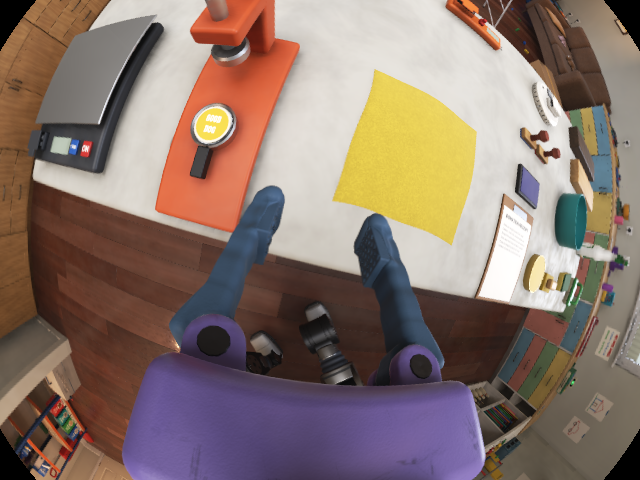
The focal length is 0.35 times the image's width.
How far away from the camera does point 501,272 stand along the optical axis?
1.193ft

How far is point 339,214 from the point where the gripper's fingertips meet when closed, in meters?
0.161

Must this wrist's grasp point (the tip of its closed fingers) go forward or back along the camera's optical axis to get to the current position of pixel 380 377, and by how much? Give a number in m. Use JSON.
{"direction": "back", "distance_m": 0.068}

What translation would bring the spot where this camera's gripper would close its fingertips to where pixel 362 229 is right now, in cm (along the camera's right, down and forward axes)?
(2.5, 0.5, -0.3)

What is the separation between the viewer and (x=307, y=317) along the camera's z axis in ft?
3.495

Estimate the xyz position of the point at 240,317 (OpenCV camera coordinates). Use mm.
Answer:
(-409, 398, 1055)

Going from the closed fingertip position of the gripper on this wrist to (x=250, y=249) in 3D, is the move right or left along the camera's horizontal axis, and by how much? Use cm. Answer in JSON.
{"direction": "left", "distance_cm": 2.9}

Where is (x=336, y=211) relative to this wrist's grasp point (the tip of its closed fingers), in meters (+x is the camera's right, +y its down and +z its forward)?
(0.021, -0.026, 0.156)

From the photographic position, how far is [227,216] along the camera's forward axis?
25.1cm

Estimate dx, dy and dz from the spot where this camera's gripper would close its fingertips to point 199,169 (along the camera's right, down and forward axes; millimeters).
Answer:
(-136, -68, 83)

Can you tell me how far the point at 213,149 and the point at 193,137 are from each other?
2.9 cm

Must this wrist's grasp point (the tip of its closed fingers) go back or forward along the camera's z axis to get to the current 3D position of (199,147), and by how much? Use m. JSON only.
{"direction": "forward", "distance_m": 0.078}

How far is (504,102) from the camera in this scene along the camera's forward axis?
1.017 ft

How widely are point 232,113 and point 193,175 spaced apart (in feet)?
0.275

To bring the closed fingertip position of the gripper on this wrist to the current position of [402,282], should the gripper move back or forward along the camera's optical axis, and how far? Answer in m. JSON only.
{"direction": "back", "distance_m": 0.038}

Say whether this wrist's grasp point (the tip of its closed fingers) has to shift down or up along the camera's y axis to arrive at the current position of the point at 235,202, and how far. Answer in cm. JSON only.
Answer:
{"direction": "up", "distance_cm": 3.3}

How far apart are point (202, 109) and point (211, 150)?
5.4cm

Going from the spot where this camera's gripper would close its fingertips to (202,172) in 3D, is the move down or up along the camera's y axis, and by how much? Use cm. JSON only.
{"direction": "up", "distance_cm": 6.5}

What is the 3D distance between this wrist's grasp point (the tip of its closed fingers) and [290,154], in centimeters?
17.1

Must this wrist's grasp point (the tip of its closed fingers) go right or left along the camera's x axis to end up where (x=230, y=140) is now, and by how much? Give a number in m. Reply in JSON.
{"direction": "left", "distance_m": 0.105}
